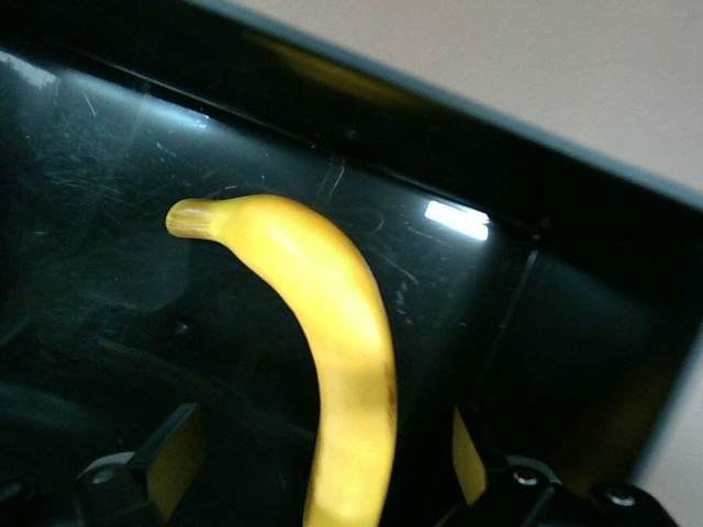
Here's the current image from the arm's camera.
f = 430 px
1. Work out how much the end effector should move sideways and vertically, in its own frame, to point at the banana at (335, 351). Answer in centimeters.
right 0.3 / up 2.9
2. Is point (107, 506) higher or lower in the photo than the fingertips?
lower
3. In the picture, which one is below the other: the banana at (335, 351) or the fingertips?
the fingertips
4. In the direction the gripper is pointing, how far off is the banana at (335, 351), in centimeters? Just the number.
0.6
